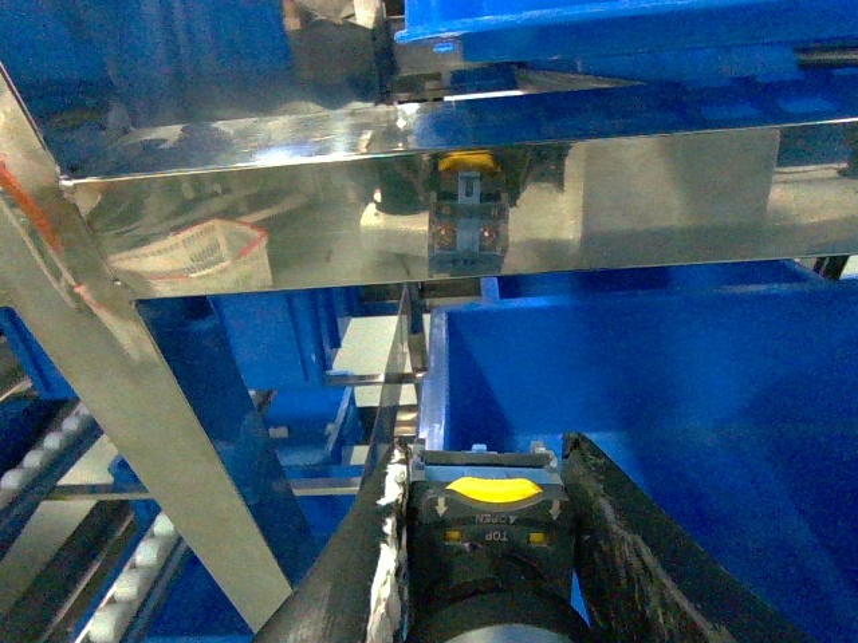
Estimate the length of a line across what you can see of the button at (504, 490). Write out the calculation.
Real span ≈ 1.5 cm
Endpoints: (451, 489), (540, 491)
Span in pixels = sqrt((540 - 451)^2 + (491 - 489)^2) = 89 px
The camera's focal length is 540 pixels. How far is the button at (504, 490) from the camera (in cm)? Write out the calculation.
Depth = focal length * real span / span in pixels = 540 * 1.5 / 89 = 9.1 cm
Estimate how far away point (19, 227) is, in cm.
18.4
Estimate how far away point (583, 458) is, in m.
0.084
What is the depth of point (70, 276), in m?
0.158
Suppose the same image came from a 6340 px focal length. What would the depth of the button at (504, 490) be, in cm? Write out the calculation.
Depth = focal length * real span / span in pixels = 6340 * 1.5 / 89 = 106.9 cm
